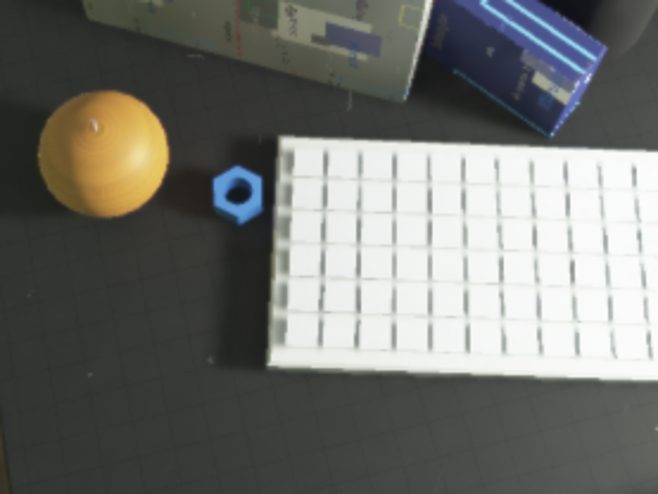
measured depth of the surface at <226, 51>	0.66m
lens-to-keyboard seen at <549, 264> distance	0.62m
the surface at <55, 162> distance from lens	0.59m
